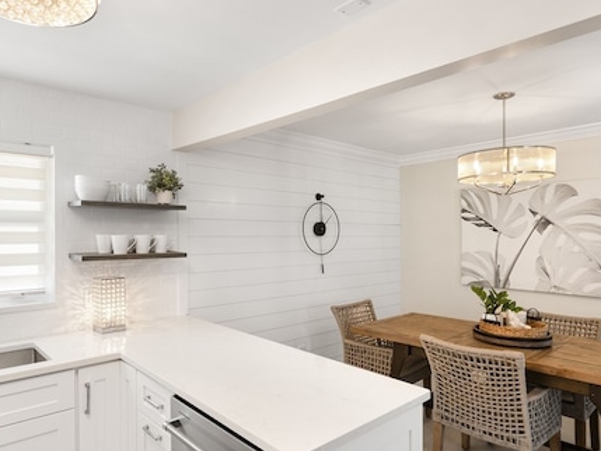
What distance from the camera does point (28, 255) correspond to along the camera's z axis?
2.42 meters

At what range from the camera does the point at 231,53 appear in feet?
6.92

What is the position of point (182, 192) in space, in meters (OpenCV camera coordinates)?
(-0.86, -0.24, 3.05)

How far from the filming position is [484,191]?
169 inches

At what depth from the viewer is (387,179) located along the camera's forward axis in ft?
16.0

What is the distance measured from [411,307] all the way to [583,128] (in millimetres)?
2382

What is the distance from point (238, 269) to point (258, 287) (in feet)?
0.83

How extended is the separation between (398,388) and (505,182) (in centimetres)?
180

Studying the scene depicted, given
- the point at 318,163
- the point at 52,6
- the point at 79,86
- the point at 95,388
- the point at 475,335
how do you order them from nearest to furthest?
the point at 52,6 < the point at 95,388 < the point at 79,86 < the point at 475,335 < the point at 318,163

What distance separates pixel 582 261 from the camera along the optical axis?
373cm

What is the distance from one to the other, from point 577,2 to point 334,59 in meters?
0.92

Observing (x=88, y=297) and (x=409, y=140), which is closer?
(x=88, y=297)

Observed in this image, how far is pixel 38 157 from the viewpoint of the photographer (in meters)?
2.46

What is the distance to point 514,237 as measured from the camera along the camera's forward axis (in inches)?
161

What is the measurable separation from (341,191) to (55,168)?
2.59 meters

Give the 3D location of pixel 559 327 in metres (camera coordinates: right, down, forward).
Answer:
(1.92, 0.76, 3.30)

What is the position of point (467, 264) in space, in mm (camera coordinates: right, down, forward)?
(1668, 392, 4412)

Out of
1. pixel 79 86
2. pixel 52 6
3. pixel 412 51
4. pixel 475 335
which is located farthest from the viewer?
pixel 475 335

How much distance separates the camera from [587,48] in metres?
2.22

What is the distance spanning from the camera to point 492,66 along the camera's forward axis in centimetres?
242

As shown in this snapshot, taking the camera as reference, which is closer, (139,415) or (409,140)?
(139,415)

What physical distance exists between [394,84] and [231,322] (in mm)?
2224

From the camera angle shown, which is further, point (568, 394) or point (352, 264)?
point (352, 264)
